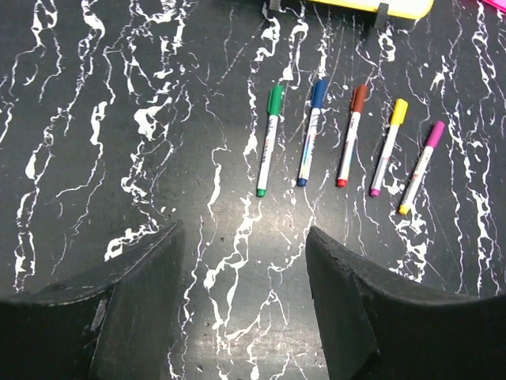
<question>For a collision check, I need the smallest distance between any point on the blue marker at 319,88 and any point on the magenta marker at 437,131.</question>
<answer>Approx. 12.3 centimeters</answer>
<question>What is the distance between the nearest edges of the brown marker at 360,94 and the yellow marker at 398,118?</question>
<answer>Approx. 3.2 centimeters</answer>
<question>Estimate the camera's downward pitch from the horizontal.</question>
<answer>Approx. 75 degrees</answer>
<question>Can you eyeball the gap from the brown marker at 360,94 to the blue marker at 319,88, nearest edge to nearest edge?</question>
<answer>Approx. 3.6 centimeters</answer>
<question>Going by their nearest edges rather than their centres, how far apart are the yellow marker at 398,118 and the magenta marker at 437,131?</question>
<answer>Approx. 3.2 centimeters</answer>
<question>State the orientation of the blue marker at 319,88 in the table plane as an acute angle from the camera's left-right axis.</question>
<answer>Approx. 77 degrees</answer>
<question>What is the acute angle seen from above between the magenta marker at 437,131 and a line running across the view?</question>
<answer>Approx. 62 degrees</answer>
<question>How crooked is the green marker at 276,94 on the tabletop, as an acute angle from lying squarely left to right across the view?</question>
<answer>Approx. 81 degrees</answer>
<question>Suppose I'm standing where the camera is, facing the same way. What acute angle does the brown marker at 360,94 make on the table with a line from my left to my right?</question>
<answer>Approx. 73 degrees</answer>
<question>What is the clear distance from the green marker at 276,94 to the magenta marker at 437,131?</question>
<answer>Approx. 17.0 centimeters</answer>
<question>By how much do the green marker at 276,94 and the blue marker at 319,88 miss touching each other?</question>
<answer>Approx. 3.4 centimeters</answer>
